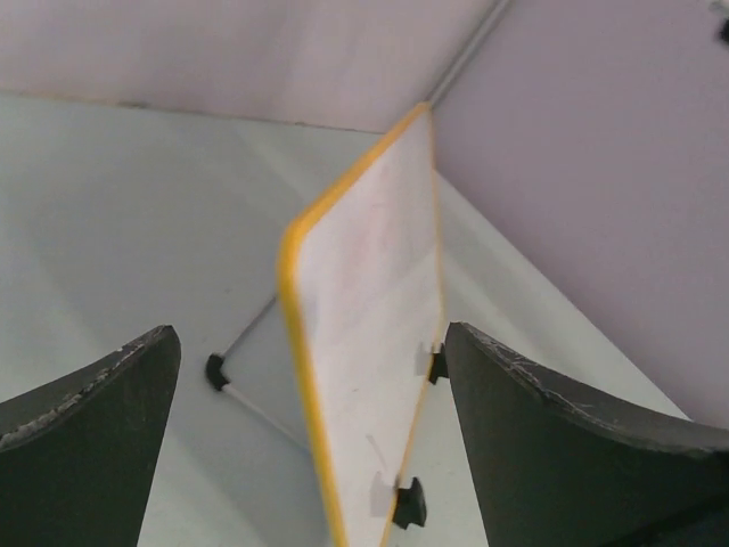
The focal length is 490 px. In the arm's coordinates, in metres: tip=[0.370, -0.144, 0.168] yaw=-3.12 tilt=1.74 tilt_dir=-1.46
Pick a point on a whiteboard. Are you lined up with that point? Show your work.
Whiteboard: at (358, 268)
Going straight down, the gripper lands: below the image
Gap right in the image ≈ 0.036 m
Gap up in the image ≈ 0.080 m
Image right, in the arm's axes = (cos(yaw), sin(yaw)) = (cos(-3.12), sin(-3.12)) = (-1.000, -0.022)
Image up, in the arm's axes = (-sin(yaw), cos(yaw)) = (0.022, -1.000)
Move = gap right × image right + gap up × image up = 0.036 × (-1.000, -0.022) + 0.080 × (0.022, -1.000) = (-0.034, -0.081) m
Goal = tip + move = (0.370, -0.144) + (-0.034, -0.081) = (0.336, -0.225) m
Length of the move = √((-0.034)² + (-0.081)²) = 0.088 m
Lined up (within 0.02 m)? 0.088 ≥ 0.02, so no
